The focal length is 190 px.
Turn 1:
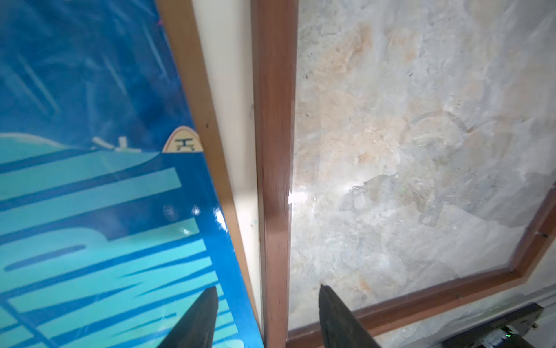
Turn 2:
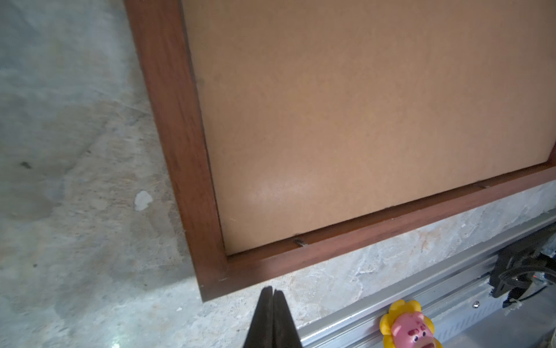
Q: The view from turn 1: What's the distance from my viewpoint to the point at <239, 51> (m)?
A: 0.091 m.
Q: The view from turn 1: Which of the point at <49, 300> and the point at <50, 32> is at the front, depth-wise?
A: The point at <50, 32>.
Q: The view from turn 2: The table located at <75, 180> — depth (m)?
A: 0.076 m.
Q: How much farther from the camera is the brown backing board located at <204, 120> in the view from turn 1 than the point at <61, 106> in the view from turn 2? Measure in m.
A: 0.029 m.
